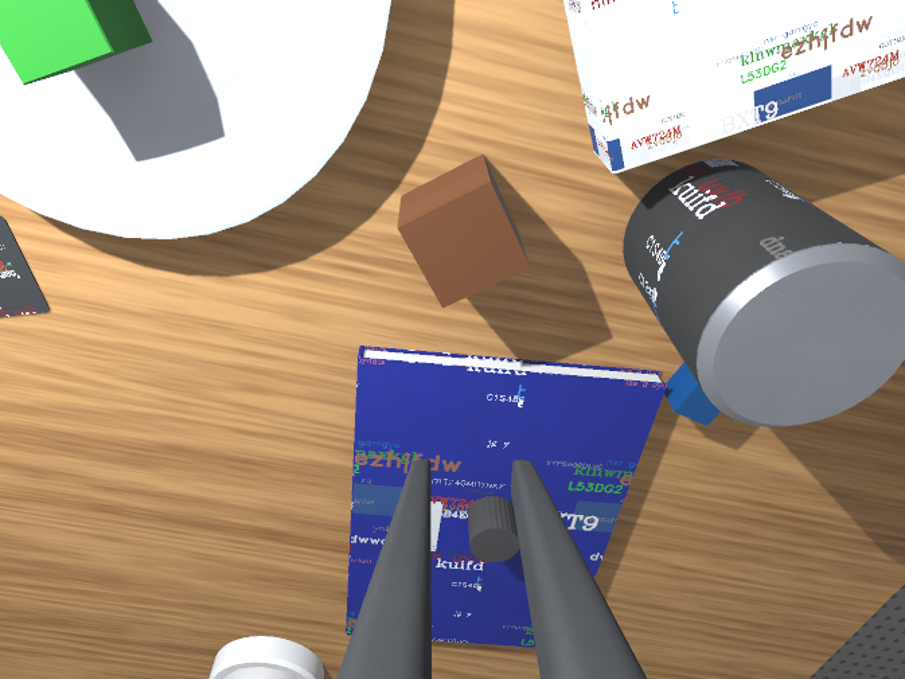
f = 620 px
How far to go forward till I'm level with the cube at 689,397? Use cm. Around 17.1 cm forward.
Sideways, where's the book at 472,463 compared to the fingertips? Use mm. 18 mm to the right, more or less.
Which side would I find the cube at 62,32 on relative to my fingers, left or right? I'm going with left.
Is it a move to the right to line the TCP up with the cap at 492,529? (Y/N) Y.
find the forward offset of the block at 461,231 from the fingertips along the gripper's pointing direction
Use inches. Roughly 5.9 in ahead of the tips.
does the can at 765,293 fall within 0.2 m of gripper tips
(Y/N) Y.
